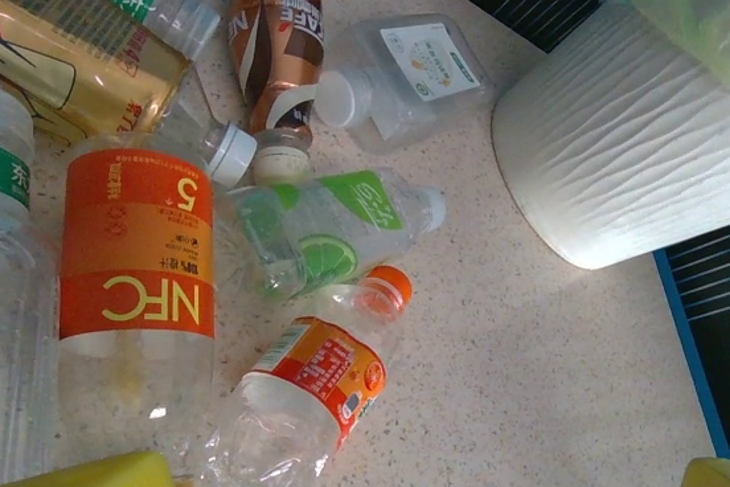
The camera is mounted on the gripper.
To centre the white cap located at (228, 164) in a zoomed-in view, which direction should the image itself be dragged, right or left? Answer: right
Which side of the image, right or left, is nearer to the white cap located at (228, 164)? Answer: left
